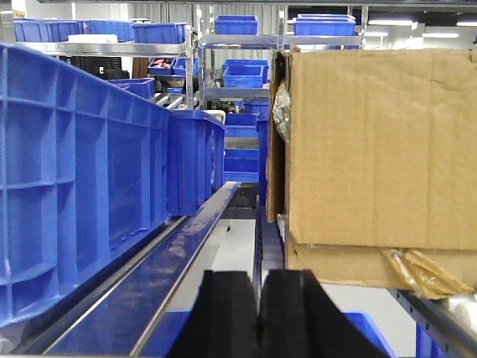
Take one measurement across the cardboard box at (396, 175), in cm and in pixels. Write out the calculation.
Physical span ≈ 18.6 cm
Opposite edges: (396, 50), (396, 287)
Apparent span = 287 − 50 = 237 px
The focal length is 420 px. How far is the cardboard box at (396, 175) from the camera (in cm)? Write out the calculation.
Depth = focal length × physical span / apparent span = 420 × 18.6 / 237 = 33.0 cm
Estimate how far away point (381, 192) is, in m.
0.32
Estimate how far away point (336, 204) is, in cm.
32.7
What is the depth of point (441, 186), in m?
0.32
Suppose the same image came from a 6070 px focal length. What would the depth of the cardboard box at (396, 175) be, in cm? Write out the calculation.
Depth = focal length × physical span / apparent span = 6070 × 18.6 / 237 = 476.4 cm
